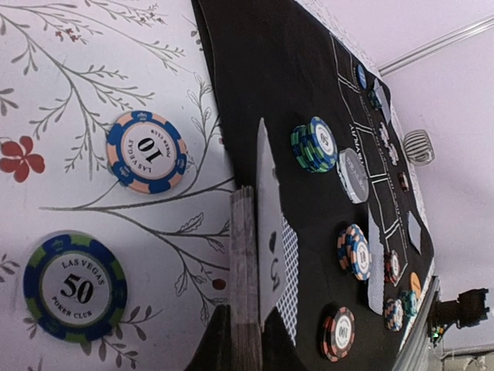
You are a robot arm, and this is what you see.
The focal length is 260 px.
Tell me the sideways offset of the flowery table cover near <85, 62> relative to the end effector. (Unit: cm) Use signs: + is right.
-7.6
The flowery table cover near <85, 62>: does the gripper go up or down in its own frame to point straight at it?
up
